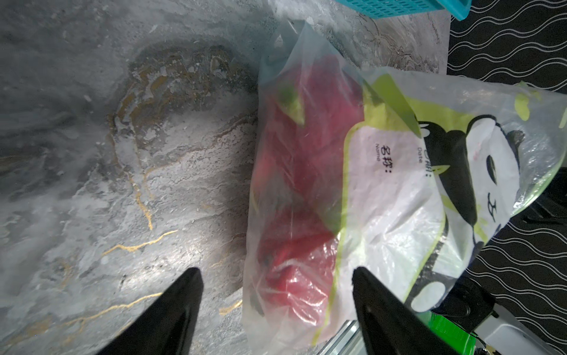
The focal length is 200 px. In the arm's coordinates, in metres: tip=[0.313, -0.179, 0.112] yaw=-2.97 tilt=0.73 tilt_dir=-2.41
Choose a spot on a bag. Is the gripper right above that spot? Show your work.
Bag: pixel (400, 163)
Where the gripper would land: (209, 218)
Offset right in the image ≈ 0.077 m
Offset up in the image ≈ 0.051 m
Image right, in the arm's axes = (cos(yaw), sin(yaw)) = (cos(-2.97), sin(-2.97)) = (-0.985, -0.171)
Image up, in the arm's axes = (-sin(yaw), cos(yaw)) = (0.171, -0.985)
Move = offset right × image right + offset up × image up = 0.077 × (-0.985, -0.171) + 0.051 × (0.171, -0.985) = (-0.067, -0.063) m
New position = tip + move = (0.313, -0.179) + (-0.067, -0.063) = (0.246, -0.242) m
Length of the move = √((-0.067)² + (-0.063)²) = 0.092 m
Lined up (within 0.02 m)? 0.092 ≥ 0.02, so no
